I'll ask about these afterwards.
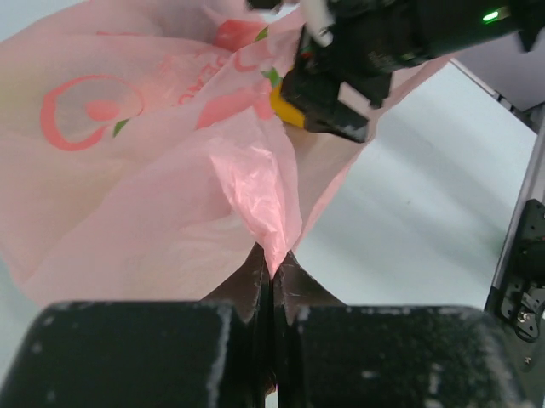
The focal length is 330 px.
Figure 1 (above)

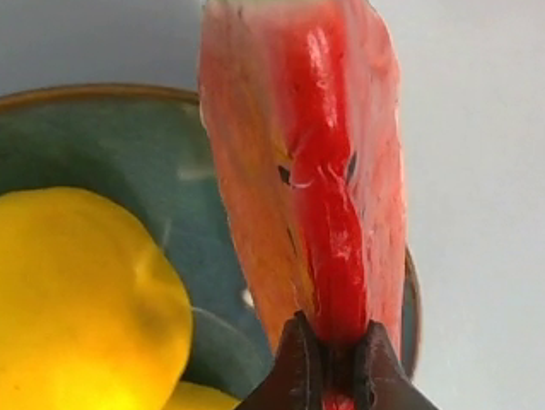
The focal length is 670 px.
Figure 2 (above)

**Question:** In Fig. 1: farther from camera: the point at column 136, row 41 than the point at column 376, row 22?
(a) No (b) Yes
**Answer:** b

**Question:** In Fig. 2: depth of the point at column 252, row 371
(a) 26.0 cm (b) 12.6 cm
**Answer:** a

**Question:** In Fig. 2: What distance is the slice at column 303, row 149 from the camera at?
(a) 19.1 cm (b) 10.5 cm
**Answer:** b

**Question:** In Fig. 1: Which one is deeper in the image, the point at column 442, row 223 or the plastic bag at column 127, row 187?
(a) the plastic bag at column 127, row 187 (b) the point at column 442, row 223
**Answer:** b

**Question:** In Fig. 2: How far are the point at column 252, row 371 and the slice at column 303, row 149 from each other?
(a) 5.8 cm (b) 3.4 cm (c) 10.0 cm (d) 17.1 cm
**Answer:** d

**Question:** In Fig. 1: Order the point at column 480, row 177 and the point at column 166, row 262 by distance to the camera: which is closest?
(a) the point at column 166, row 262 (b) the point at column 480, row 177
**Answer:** a

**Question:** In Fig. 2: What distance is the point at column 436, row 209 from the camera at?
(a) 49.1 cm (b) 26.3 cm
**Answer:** b

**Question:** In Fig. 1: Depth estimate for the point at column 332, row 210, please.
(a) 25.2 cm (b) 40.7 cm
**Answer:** b

